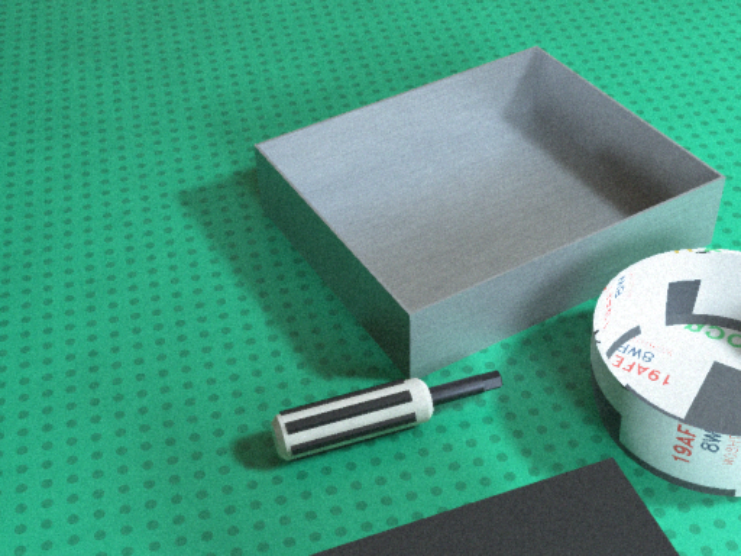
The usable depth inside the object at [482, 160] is 45mm.
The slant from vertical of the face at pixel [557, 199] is 90°.
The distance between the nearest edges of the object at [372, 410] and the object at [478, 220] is 12mm.
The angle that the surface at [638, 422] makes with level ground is 88°.
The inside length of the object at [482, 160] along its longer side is 200mm.
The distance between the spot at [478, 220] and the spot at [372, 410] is 177mm.
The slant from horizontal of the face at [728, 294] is 83°.
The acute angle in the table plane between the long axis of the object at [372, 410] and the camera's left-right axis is 18°.
